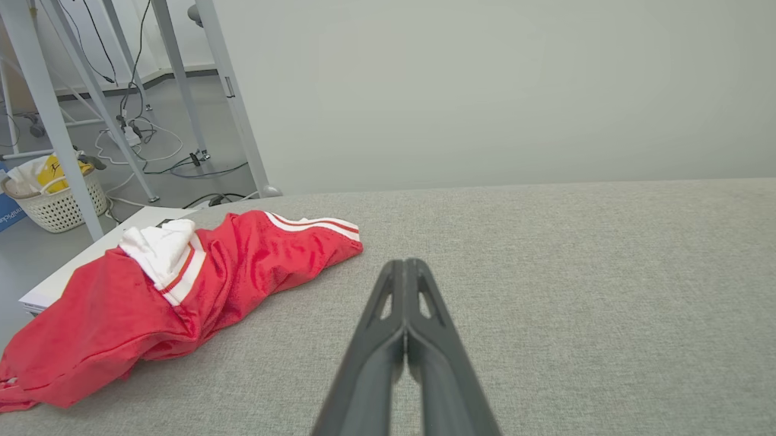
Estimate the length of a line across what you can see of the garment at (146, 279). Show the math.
Real span ≈ 9.5 cm
Edge pixels: (122, 238), (189, 352)
Apparent span = √((189 − 122)² + (352 − 238)²) = 132 px
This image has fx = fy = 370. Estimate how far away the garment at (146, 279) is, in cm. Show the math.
Depth = focal length × real span ÷ apparent span = 370 × 9.5 ÷ 132 = 26.6 cm
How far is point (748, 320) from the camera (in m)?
0.255
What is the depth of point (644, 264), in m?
0.310
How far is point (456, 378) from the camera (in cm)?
7.0
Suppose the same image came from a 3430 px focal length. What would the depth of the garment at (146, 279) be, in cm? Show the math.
Depth = focal length × real span ÷ apparent span = 3430 × 9.5 ÷ 132 = 246.9 cm
